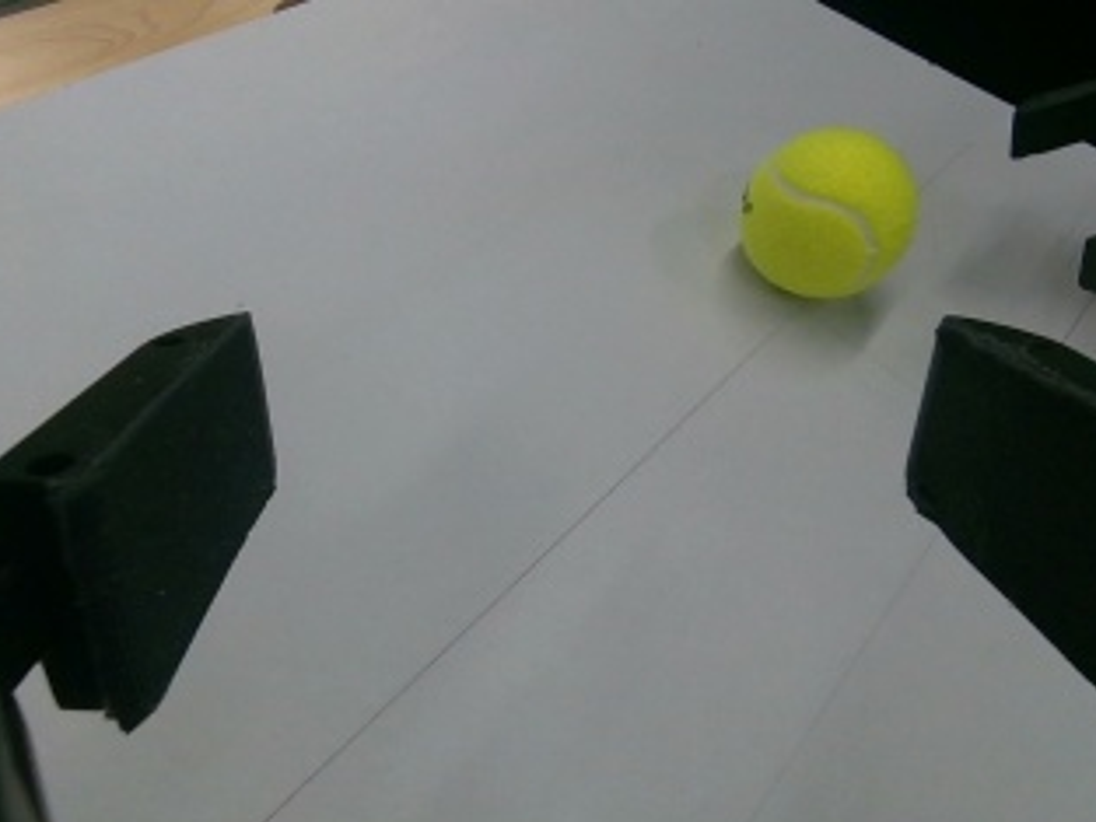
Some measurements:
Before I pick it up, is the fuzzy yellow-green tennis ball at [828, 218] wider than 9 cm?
nope

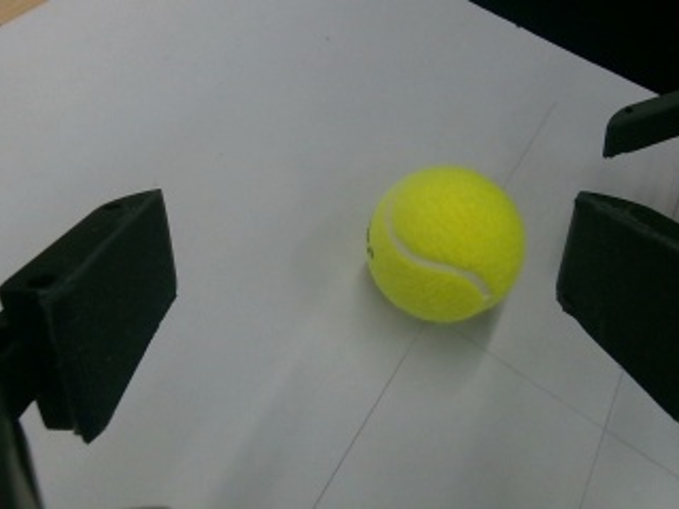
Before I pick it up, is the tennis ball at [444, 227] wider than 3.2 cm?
yep

